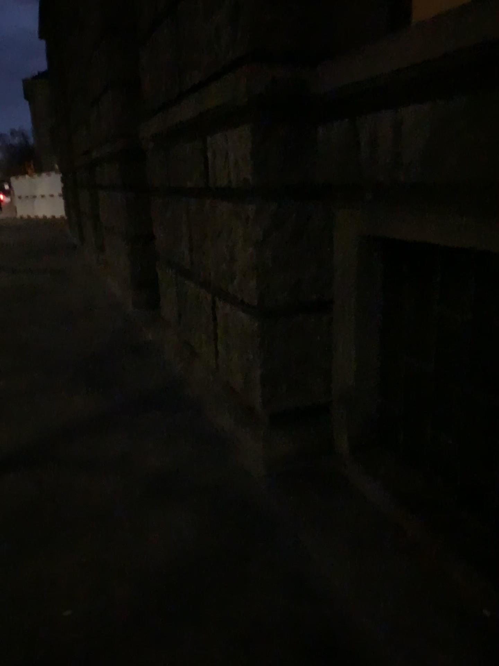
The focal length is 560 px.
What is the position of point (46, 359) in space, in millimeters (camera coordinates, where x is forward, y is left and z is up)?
(4414, 1603, -265)

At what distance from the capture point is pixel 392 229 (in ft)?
6.72

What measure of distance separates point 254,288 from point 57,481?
131 centimetres

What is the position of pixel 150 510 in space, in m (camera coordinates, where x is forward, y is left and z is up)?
(2.36, 0.42, -0.78)

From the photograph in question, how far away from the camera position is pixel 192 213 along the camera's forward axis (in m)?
3.28

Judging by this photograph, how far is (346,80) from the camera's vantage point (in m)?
1.97

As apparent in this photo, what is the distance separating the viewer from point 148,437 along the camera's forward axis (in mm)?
3025

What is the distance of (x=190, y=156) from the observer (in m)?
3.19

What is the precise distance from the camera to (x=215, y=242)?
2.86m

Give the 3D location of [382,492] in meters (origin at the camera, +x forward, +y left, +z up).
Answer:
(2.28, -0.55, -0.68)

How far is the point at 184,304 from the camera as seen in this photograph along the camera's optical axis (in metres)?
3.76

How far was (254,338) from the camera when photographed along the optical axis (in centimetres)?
245

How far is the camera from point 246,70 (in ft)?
7.50

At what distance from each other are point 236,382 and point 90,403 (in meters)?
1.11

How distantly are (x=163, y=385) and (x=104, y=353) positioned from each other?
3.07 feet
